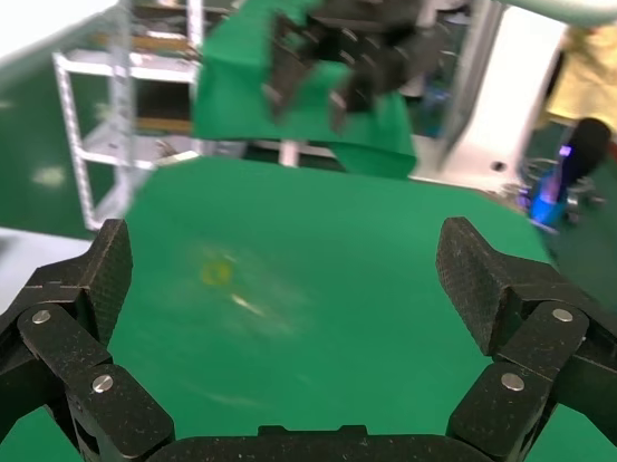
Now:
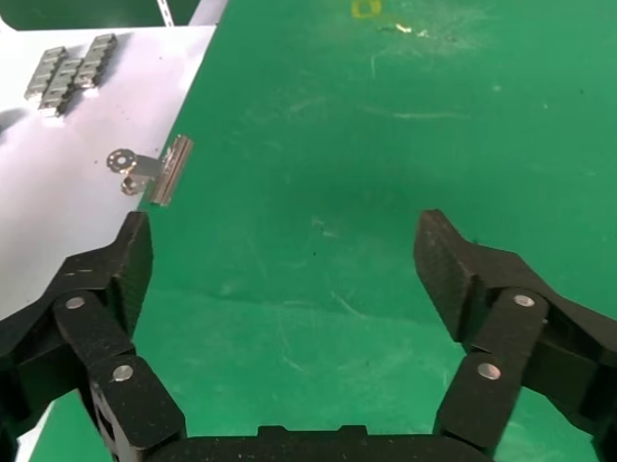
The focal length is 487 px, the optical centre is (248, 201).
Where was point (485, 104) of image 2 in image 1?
[290, 394]
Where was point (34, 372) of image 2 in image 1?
on the gripper
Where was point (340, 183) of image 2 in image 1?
out of view
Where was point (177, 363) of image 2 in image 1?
out of view
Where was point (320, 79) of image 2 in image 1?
[156, 345]
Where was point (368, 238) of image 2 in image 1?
out of view
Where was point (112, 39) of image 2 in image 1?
out of view
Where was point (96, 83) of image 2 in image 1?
out of view
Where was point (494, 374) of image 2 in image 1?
on the gripper
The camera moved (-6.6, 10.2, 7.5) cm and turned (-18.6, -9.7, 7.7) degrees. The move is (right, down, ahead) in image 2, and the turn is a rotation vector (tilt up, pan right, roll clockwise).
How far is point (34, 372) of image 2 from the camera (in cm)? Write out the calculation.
Same point in image 1: it moves with the camera, so can't triangulate
Depth ≈ 10.3 cm
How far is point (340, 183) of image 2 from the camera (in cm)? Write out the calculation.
Same point in image 1: out of view, so can't triangulate
Depth ≈ 38.1 cm
